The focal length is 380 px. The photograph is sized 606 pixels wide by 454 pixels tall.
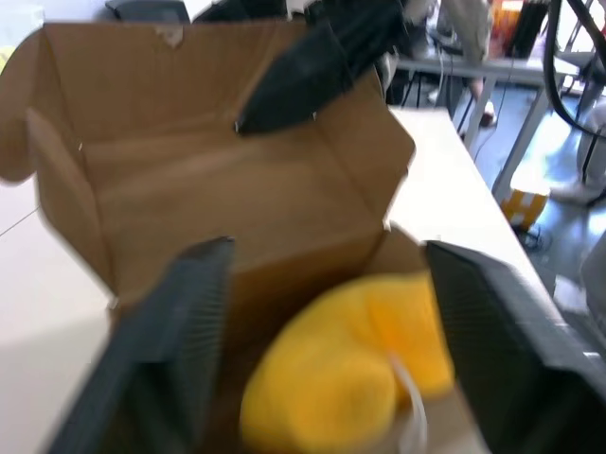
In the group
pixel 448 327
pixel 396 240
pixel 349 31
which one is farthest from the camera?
pixel 396 240

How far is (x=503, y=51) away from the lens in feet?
3.274

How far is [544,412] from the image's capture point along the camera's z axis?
0.208ft

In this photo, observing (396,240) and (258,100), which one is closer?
(258,100)

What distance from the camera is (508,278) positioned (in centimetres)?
7.2

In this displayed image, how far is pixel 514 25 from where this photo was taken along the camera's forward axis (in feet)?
3.152

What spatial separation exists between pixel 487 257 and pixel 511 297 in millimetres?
15

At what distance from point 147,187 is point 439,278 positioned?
147 mm

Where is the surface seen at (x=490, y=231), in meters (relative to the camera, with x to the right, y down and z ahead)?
(0.181, 0.002, 0.357)

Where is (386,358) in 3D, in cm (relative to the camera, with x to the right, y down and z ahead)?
(3.3, 5.2, 14.7)

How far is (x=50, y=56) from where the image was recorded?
146 mm

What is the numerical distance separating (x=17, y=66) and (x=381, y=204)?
0.570 feet

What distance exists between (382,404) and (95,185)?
0.159 meters

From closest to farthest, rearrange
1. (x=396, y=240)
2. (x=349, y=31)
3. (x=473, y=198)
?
(x=349, y=31) → (x=396, y=240) → (x=473, y=198)

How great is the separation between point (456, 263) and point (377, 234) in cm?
12.8

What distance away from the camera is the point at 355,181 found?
0.216 meters

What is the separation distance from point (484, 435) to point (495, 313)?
28 mm

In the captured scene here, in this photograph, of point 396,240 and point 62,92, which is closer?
point 62,92

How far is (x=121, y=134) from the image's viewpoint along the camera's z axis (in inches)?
7.09

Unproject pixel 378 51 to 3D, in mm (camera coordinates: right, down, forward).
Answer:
(30, -71, 149)

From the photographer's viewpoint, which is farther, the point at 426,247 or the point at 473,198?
the point at 473,198

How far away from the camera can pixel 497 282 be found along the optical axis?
0.071m

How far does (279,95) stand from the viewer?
0.152 m
